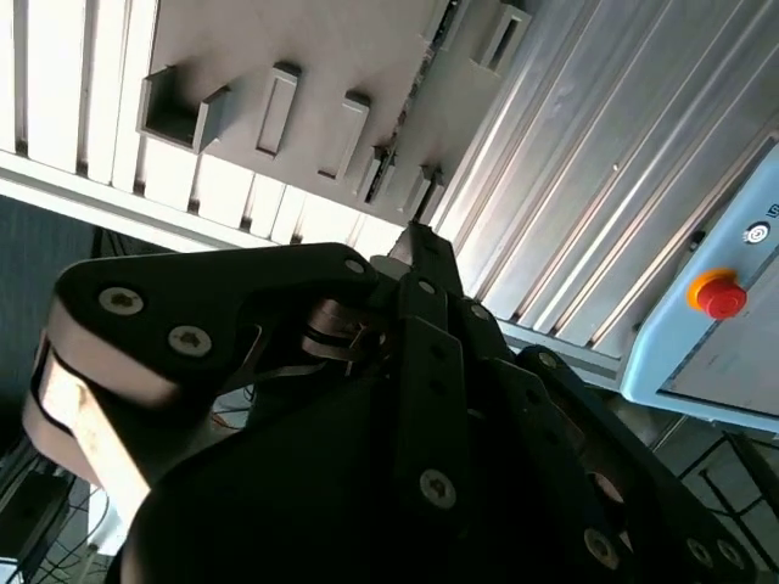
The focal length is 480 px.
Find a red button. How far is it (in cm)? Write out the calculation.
Pixel: (721, 298)
Edge pixels: (707, 283), (737, 313)
Size in the image = √((737 − 707)² + (313 − 283)²) = 42 px
True size ≈ 2.9 cm
Distance from the camera = focal length × true size / size in the image = 480 × 2.9 / 42 = 33.1 cm
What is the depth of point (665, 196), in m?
0.358
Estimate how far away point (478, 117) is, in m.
0.321
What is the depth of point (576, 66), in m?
0.308
